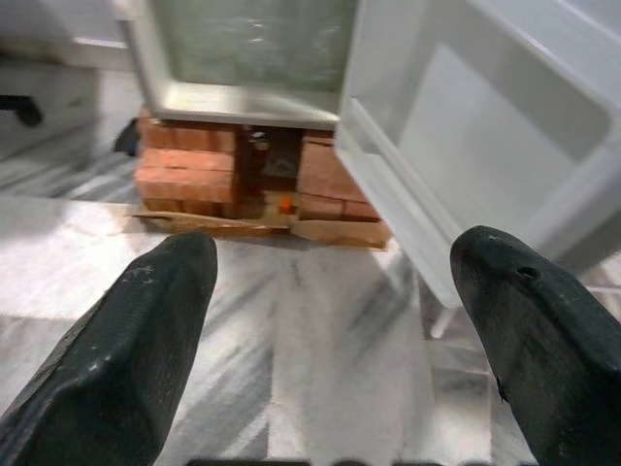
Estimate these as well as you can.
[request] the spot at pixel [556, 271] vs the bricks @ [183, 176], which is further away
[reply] The bricks @ [183, 176]
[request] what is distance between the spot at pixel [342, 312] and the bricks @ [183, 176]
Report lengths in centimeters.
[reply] Around 45.1 centimeters
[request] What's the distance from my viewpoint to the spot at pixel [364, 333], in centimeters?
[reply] Around 83.5 centimeters
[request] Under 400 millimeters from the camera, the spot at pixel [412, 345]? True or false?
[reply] False
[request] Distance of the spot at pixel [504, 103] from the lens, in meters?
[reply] Around 0.424 meters
